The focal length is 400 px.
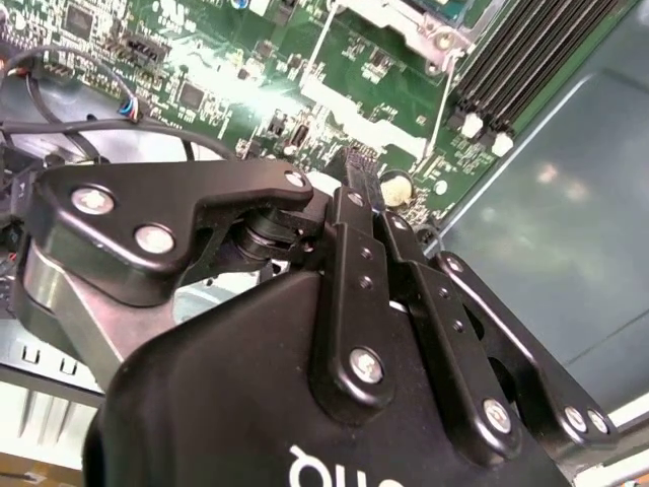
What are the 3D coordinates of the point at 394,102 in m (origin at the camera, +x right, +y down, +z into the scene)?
(0.038, -0.073, 0.212)

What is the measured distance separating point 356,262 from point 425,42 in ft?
0.461

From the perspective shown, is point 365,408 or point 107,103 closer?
point 365,408

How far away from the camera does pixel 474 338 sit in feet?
0.301

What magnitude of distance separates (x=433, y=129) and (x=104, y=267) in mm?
192

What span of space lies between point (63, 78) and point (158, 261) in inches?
8.32

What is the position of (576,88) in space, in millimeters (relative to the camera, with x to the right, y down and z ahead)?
(126, -76, 197)

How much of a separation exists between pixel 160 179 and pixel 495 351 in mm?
95

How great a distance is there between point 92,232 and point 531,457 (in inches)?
3.60

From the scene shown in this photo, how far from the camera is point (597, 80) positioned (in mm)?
187

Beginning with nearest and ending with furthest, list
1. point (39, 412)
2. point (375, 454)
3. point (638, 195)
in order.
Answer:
point (375, 454), point (638, 195), point (39, 412)

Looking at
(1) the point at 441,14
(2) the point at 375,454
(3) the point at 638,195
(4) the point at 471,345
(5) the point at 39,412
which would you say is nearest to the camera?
(2) the point at 375,454

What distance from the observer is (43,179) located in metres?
0.070

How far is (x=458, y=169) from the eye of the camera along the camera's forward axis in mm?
234

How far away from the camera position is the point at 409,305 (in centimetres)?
10.2

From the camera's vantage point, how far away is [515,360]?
105 mm

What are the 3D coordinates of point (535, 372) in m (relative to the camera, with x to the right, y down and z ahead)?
(0.053, 0.033, 0.100)

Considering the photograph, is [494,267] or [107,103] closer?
[494,267]

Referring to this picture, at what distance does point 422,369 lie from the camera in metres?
0.084

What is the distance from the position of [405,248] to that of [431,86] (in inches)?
4.75

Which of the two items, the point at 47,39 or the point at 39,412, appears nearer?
the point at 47,39

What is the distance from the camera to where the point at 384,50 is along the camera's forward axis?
0.196m

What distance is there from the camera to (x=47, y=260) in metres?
0.070
